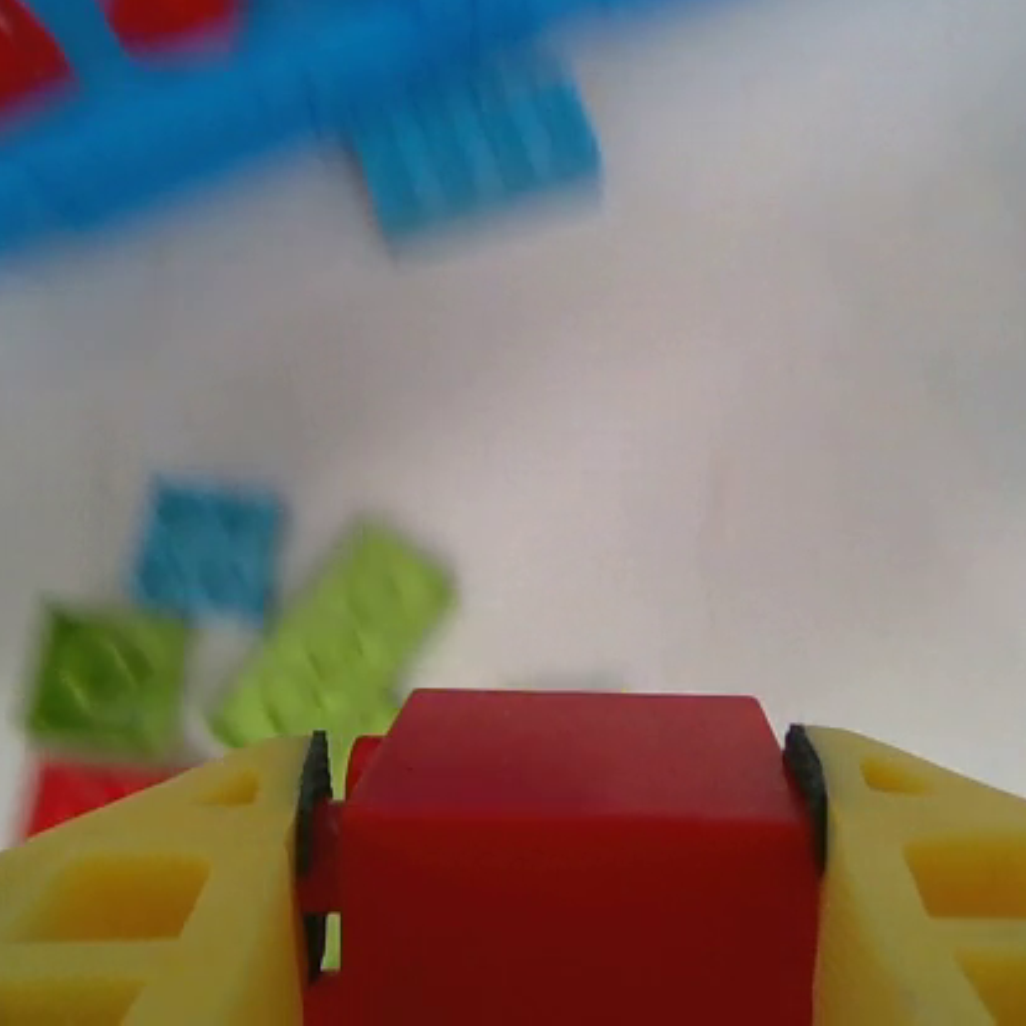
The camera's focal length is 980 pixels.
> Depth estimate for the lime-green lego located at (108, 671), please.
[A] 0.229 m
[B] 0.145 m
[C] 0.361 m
[A] 0.229 m
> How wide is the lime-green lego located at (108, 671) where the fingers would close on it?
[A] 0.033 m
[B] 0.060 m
[A] 0.033 m
